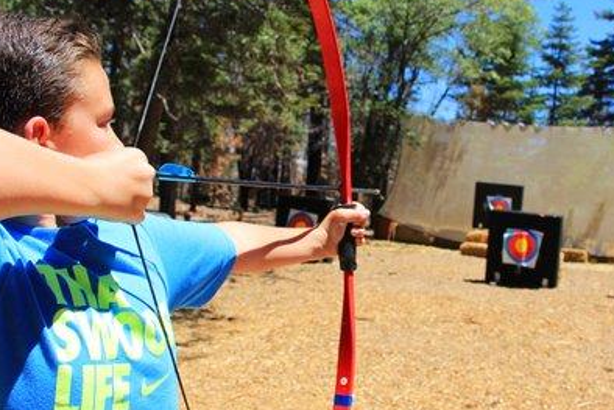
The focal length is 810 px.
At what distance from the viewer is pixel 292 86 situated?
1177cm

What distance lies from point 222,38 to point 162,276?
686 centimetres

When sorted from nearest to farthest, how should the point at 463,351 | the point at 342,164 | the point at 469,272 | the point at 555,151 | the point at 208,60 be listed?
the point at 342,164, the point at 463,351, the point at 208,60, the point at 469,272, the point at 555,151

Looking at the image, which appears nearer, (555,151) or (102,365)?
(102,365)

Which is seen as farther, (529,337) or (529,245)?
(529,245)

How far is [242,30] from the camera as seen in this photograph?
7.76 metres

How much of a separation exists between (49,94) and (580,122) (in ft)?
112

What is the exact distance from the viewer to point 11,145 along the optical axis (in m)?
0.69

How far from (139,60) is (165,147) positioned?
687cm

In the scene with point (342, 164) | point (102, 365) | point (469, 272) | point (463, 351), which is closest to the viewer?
point (102, 365)

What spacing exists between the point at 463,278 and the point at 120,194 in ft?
27.8

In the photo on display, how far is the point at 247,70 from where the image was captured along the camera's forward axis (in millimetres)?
9423

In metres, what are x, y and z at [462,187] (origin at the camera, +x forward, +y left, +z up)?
(13.20, -2.54, 0.28)

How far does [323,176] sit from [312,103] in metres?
5.09

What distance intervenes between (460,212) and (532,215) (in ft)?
16.4

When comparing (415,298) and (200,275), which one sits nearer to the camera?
(200,275)

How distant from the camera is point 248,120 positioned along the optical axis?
46.2ft

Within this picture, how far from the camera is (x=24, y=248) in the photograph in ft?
3.03

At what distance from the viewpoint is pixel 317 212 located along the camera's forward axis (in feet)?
31.9

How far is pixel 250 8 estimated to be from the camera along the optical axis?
7.64 meters

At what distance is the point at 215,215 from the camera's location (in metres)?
16.2

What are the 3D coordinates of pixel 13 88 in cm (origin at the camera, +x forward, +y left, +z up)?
(89, 31, 12)

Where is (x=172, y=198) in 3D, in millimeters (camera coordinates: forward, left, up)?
(3441, 565, 25)
